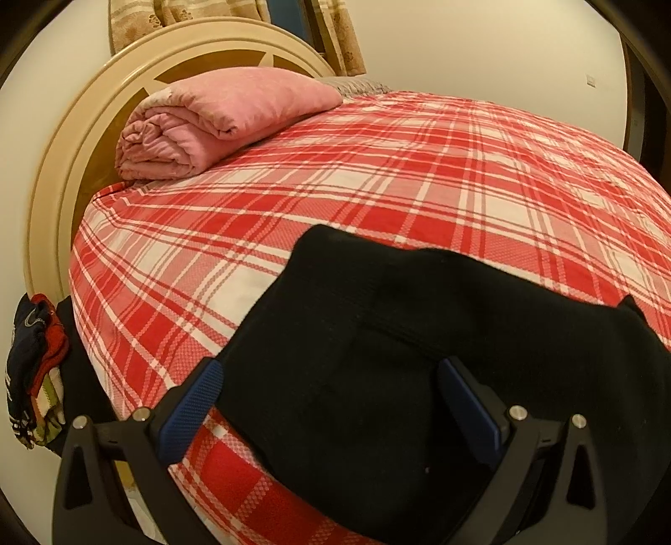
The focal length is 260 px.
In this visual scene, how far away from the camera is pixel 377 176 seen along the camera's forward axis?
0.843 feet

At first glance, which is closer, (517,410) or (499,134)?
(517,410)

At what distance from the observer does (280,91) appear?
17.46 inches

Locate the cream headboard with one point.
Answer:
(63, 167)

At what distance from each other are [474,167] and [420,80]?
5.492 ft

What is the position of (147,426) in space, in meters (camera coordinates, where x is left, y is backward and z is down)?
(0.056, -0.056, 0.044)

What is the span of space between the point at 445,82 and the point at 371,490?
6.655ft

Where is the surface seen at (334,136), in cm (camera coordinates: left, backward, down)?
(-1.2, -41.9, -27.8)

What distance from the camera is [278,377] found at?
0.113 meters

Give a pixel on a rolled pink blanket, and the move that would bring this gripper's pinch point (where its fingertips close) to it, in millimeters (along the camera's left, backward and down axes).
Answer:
(218, 121), offset (183, -208, -312)

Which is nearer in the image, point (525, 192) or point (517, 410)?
point (517, 410)

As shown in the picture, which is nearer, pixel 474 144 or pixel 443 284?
pixel 443 284

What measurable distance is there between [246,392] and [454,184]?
0.848 feet

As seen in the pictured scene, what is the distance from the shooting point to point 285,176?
0.295 m

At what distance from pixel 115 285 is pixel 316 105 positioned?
2.089 feet

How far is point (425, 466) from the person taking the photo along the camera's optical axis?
0.078m

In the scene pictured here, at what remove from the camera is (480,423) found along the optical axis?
6.4cm

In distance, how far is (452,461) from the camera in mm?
76

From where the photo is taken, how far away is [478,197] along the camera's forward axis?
205 millimetres
